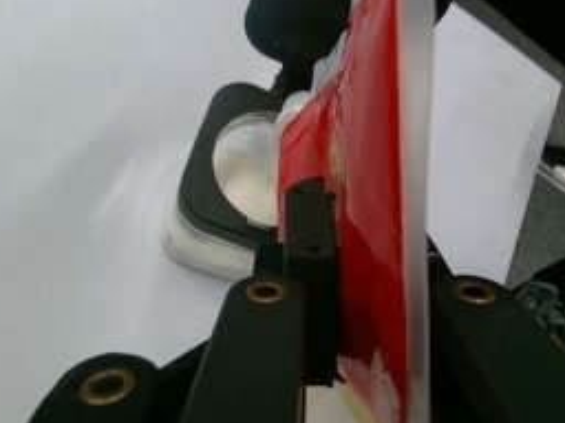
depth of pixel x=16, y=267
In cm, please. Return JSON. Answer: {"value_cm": 24.4}
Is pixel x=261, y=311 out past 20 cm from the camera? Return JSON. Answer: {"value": false}
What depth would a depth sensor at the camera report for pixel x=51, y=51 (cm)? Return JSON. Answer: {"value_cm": 28.5}
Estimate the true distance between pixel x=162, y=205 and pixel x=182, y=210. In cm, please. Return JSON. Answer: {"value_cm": 7.5}
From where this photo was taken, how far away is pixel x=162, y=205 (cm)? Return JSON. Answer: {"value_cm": 27.8}
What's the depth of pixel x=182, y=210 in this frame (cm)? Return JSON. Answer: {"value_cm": 20.8}
